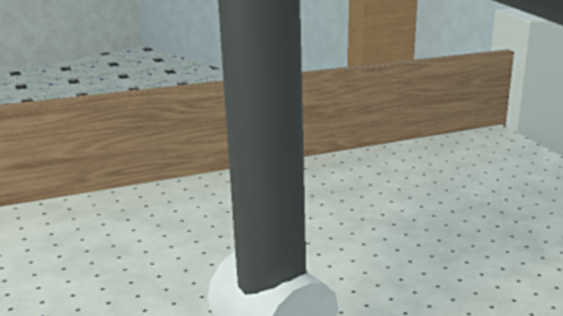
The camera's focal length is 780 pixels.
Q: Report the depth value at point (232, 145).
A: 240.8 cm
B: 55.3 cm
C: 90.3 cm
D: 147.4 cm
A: B
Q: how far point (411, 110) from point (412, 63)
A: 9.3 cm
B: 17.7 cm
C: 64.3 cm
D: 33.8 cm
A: A
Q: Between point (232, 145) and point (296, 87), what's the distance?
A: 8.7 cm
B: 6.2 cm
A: B
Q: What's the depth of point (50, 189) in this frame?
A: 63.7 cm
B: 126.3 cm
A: B
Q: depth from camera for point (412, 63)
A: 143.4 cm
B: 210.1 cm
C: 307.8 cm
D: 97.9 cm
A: A
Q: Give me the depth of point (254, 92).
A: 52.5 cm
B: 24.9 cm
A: A
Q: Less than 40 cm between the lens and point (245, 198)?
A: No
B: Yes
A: A
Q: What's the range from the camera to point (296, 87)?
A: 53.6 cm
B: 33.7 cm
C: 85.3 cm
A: A
